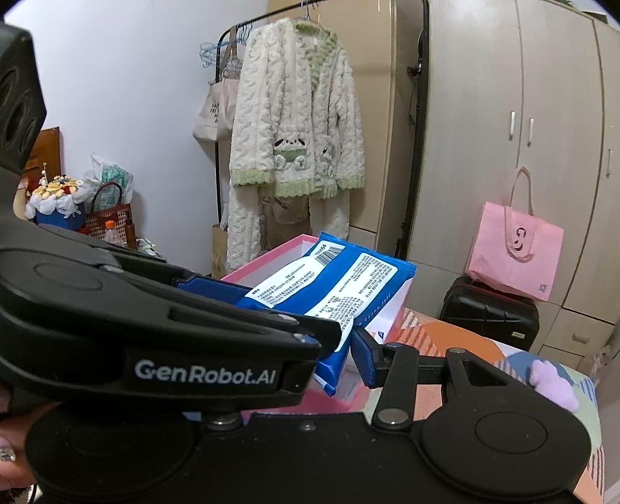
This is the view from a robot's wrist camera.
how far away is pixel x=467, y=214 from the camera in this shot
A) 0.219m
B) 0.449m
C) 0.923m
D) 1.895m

C

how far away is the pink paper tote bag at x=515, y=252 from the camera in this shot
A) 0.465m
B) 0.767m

B

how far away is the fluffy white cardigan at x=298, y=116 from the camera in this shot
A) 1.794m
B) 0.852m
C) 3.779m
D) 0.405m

B

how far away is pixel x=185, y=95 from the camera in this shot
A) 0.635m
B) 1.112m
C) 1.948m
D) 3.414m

B

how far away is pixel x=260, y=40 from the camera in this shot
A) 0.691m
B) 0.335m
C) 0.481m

A

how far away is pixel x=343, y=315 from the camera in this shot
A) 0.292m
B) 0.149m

B

